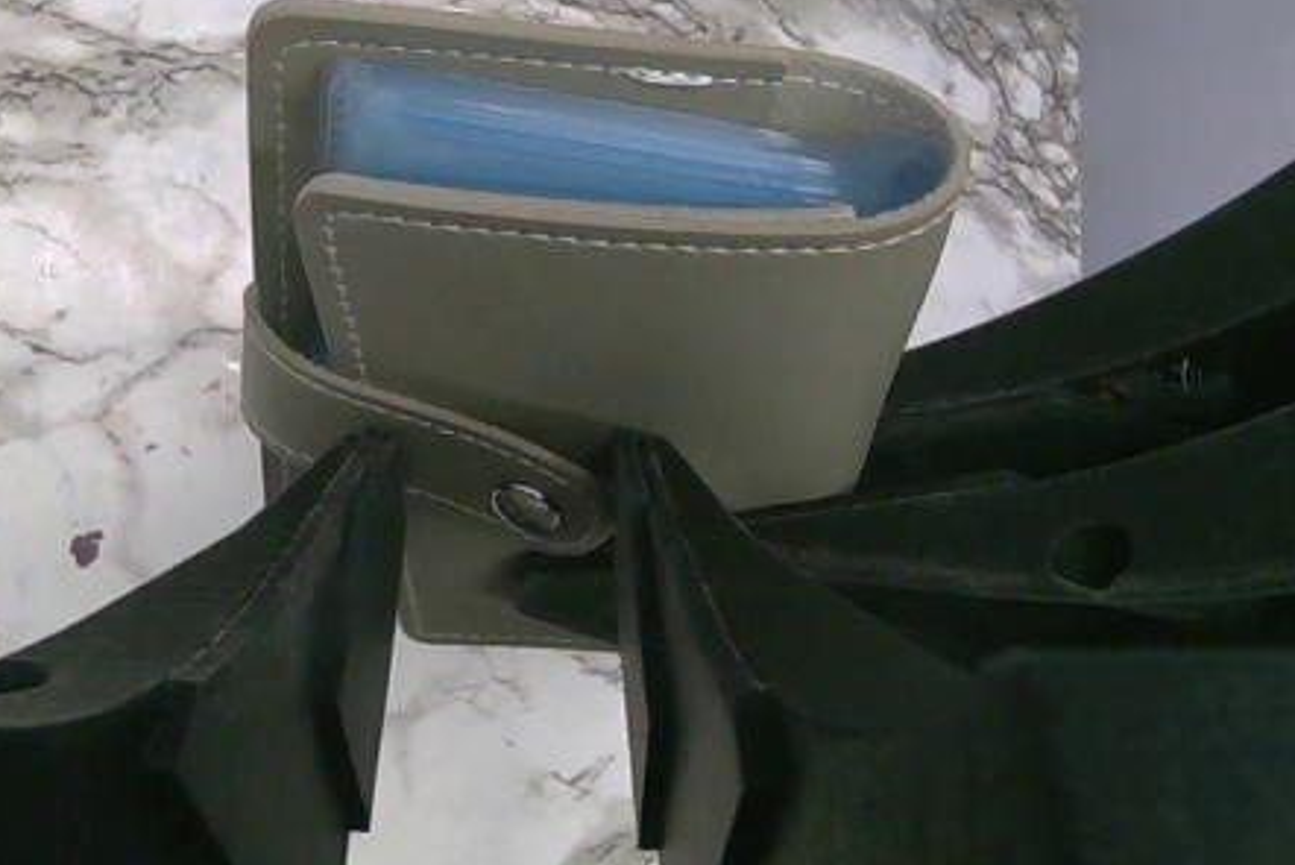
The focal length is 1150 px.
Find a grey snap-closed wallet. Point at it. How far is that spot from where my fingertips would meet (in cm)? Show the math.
Where the fingertips would meet: pixel (505, 465), depth ≈ 14.9 cm
Grey snap-closed wallet: pixel (499, 332), depth ≈ 13.2 cm
Ahead = object depth − fingertip depth = 13.2 − 14.9 = -1.7 cm
Right of the fingertips ≈ 0.0 cm
Down from the fingertips ≈ -1.7 cm
Total distance = √(ahead² + right² + down²) = √((-1.7)² + 0.0² + (-1.7)²) = 2.4 cm
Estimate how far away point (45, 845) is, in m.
0.052
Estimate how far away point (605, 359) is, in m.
0.135
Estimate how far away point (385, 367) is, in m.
0.138
